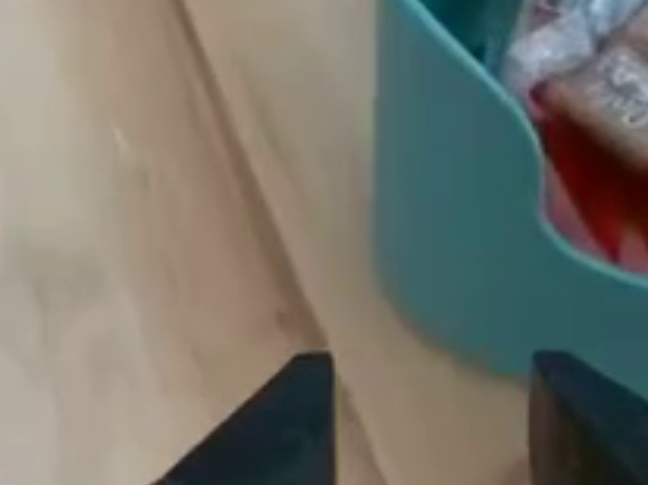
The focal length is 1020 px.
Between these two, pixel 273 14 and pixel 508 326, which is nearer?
pixel 508 326

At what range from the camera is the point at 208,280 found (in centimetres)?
28.4

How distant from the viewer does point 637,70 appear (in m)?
0.226

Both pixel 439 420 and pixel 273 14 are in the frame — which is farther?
pixel 273 14

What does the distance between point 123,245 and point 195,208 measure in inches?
0.94

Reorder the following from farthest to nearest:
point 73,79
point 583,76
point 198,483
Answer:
point 73,79, point 583,76, point 198,483

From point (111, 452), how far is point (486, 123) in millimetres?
130

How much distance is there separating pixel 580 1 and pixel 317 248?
0.336 ft

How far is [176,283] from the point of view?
28.3 cm

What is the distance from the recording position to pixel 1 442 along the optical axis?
0.824 ft

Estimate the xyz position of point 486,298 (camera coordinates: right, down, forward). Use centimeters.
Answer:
(3.8, 1.3, 23.3)

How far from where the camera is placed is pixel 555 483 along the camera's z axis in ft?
0.309

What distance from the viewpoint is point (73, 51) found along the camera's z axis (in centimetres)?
32.9

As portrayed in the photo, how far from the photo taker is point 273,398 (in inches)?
3.63

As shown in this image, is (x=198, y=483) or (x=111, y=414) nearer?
(x=198, y=483)

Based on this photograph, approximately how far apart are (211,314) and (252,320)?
0.011 metres

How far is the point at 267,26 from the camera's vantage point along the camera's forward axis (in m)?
0.344

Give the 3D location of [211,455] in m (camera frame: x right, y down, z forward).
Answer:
(-0.009, 0.016, 0.079)

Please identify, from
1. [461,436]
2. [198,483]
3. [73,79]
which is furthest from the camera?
[73,79]

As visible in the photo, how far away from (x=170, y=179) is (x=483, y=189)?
129mm

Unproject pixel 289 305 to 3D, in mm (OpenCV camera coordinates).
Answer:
(-9, 17, 282)

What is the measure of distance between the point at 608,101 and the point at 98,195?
0.492 feet

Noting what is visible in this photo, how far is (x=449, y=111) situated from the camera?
190 mm
